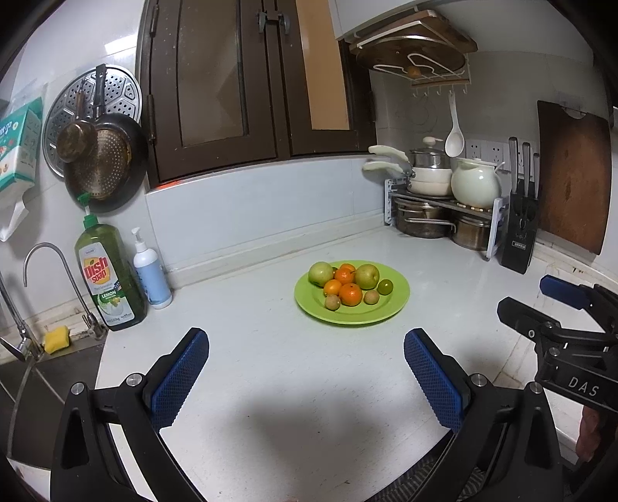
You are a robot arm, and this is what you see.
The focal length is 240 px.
> Which sits in front relative to the camera, the dish soap bottle located at (106,278) or the pump bottle located at (151,276)?
The dish soap bottle
> Which sits in front relative to the camera, the white tabletop located at (251,348) or point (394,200)?
The white tabletop located at (251,348)
> Which sits in front relative to the camera, the green plate located at (394,305) or the pot rack located at (452,205)?
The green plate
> Which sits in front relative to the camera, point (263,82) or point (483,299)?
Point (483,299)
> Which sits in front relative to the camera, point (168,247) or point (387,89)?
Point (168,247)
> Which sits in front relative to the camera, point (213,123) or point (333,335)?
Point (333,335)
> How far apart, point to point, are the white tabletop located at (251,348) and the dish soap bottle located at (106,278)?
0.322 m
